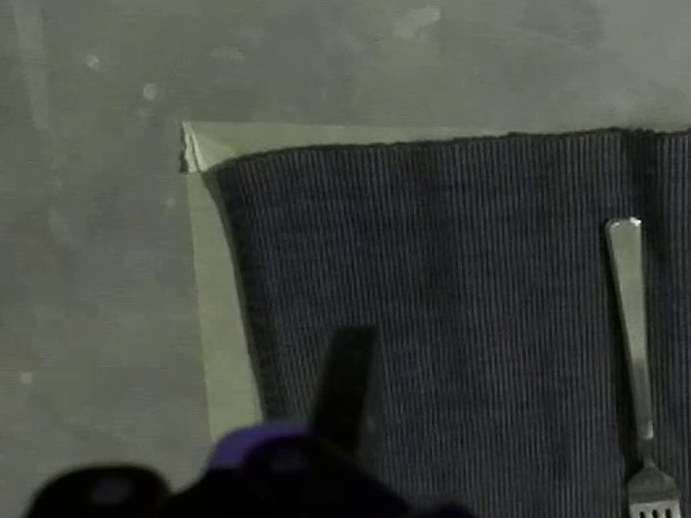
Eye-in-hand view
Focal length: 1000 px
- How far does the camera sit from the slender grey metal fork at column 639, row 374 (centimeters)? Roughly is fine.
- 46 centimeters from the camera.
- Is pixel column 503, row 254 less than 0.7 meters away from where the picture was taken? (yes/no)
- Yes.
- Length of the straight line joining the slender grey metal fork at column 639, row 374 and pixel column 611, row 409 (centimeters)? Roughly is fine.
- About 3 centimeters.
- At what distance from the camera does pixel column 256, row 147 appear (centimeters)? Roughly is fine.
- It's roughly 48 centimeters from the lens.
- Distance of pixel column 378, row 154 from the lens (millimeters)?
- It's 463 millimeters away.
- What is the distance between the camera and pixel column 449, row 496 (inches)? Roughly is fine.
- Approximately 20 inches.
